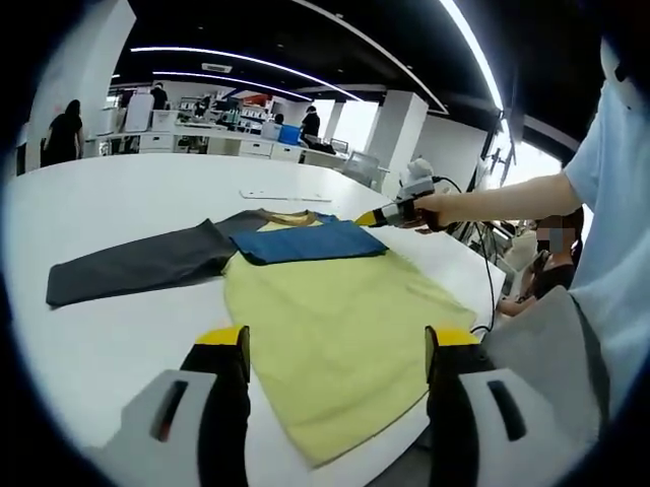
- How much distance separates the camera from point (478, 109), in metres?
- 3.04 m
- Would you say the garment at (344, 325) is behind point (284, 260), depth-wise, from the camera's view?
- No
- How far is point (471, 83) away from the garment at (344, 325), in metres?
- 4.09 m
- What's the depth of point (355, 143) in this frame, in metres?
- 5.38 m
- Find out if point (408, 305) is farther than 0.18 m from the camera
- Yes
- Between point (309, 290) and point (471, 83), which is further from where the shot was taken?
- Point (471, 83)
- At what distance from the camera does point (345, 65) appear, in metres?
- 3.35 m
